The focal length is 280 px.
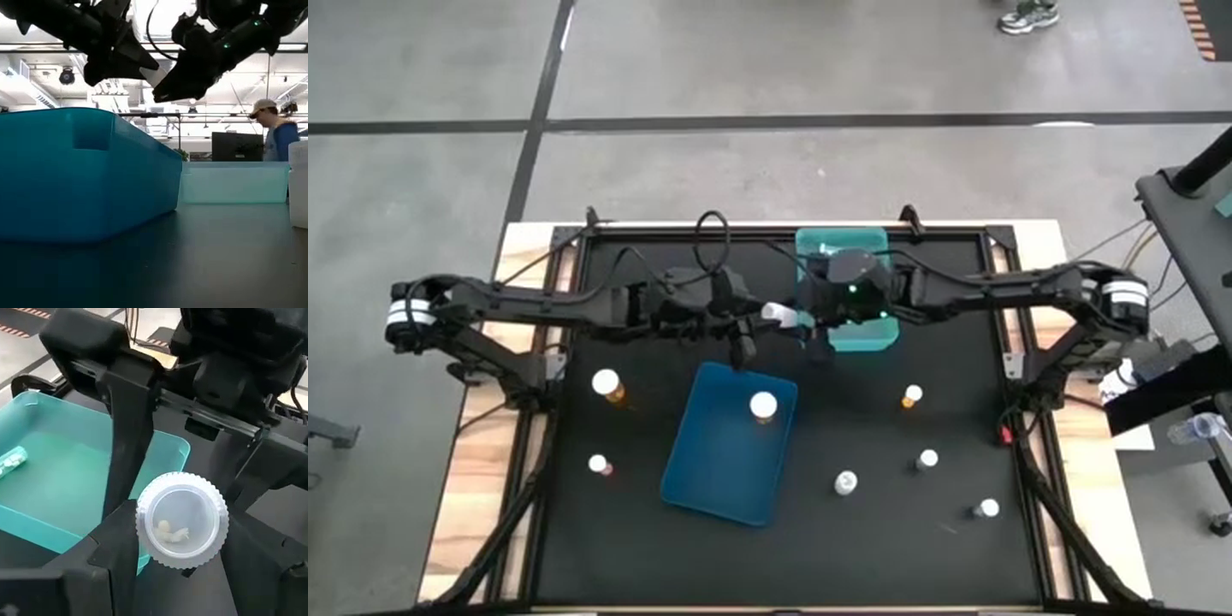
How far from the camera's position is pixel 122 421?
0.138m

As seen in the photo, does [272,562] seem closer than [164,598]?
Yes

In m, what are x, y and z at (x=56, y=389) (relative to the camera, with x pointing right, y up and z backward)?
(-0.173, 0.129, -0.489)

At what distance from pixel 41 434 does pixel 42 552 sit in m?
0.195

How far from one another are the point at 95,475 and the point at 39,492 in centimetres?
7.7

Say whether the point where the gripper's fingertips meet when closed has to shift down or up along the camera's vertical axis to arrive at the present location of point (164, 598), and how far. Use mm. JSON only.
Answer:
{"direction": "down", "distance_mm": 124}

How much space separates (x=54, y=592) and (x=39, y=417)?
0.428 meters

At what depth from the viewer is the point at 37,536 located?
11.38 inches

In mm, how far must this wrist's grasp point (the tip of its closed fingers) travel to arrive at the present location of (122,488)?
40

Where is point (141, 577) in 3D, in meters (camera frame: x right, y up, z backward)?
(-0.014, -0.127, -0.303)

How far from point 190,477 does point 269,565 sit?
0.125ft

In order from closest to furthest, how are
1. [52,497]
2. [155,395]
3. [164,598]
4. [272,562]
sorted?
[272,562] < [155,395] < [164,598] < [52,497]

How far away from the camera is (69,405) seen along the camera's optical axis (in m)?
0.392

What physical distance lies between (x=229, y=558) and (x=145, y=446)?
0.079 meters

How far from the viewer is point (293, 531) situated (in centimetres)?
37.3

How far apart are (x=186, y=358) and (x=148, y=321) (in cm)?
312.1

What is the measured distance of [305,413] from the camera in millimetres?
557

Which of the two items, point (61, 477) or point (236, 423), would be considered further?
point (61, 477)

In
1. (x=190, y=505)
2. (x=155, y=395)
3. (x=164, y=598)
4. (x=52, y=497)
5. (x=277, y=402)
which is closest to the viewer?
(x=190, y=505)

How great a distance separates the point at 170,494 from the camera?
0.094 meters

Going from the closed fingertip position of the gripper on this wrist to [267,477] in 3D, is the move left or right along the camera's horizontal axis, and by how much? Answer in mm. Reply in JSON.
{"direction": "right", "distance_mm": 43}

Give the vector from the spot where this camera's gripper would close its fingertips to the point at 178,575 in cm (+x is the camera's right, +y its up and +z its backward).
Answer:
(1.7, -10.8, -20.1)

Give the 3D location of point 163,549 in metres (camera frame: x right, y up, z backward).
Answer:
(0.003, -0.029, -0.092)

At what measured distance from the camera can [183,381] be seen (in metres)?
0.145

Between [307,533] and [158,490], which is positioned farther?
[307,533]

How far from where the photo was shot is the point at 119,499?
13.9 cm

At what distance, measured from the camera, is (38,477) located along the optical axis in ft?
1.230
